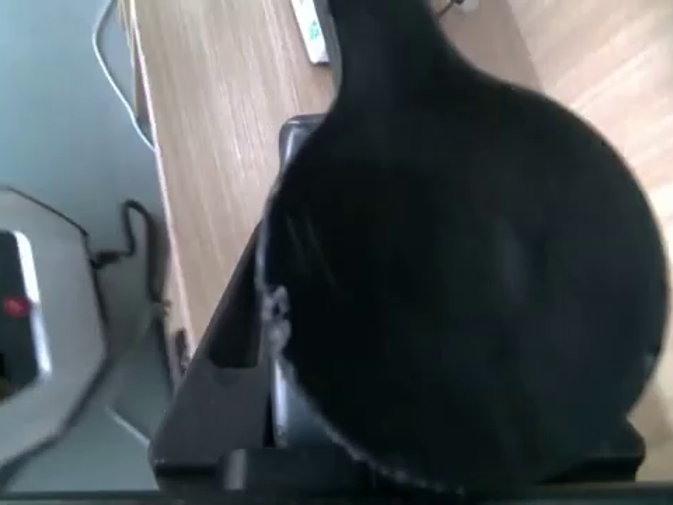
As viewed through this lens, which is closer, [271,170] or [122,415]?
[271,170]

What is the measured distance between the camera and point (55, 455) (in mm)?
832

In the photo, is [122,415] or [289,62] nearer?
[289,62]

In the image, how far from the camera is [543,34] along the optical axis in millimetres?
548

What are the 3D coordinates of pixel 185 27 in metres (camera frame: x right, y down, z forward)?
(-0.136, -0.203, 0.405)

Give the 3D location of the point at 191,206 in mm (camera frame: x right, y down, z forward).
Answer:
(-115, -36, 359)

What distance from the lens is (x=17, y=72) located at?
986mm

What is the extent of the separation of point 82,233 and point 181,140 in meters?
0.653

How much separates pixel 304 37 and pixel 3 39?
938 millimetres

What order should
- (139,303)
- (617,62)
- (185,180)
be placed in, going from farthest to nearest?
(139,303) > (617,62) > (185,180)

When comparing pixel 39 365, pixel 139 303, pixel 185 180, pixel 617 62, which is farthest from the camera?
pixel 139 303

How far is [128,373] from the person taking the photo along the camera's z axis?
91.7 centimetres

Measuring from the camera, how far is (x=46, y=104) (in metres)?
0.994

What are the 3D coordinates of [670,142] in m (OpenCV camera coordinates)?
(0.305, -0.100, 0.425)

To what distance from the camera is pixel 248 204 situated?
38.3 centimetres

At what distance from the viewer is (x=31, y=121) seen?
96.9 cm

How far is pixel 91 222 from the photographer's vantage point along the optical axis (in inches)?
37.87

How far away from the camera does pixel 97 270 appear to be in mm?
931

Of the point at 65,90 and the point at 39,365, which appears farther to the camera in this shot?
the point at 65,90

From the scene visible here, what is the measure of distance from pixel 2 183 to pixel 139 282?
0.339 meters

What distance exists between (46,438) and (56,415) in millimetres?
40

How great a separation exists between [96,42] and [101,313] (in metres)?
0.669

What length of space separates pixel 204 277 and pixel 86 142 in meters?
0.850
